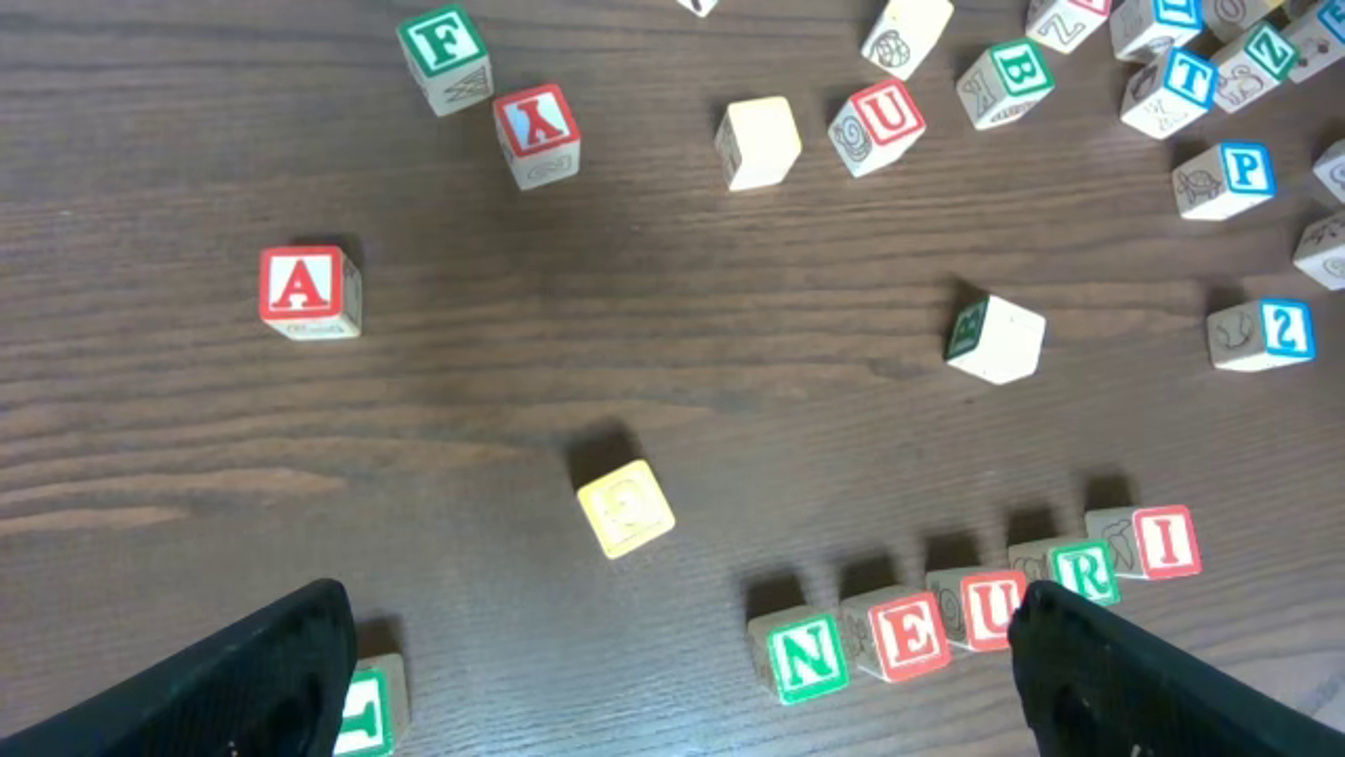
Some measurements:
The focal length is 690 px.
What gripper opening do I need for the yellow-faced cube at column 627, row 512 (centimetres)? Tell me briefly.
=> The yellow-faced cube at column 627, row 512 measures 3.0 cm across.
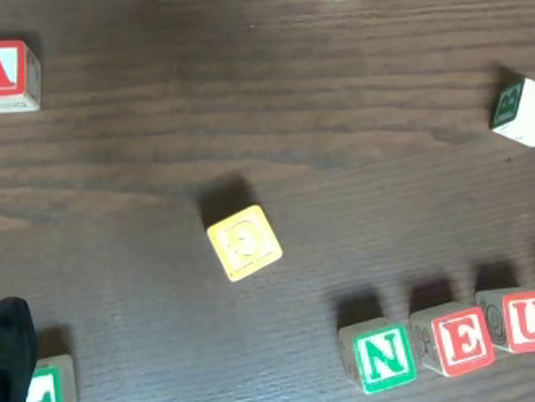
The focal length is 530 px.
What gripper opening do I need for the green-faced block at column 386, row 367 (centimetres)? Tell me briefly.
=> The green-faced block at column 386, row 367 measures 2.9 cm across.
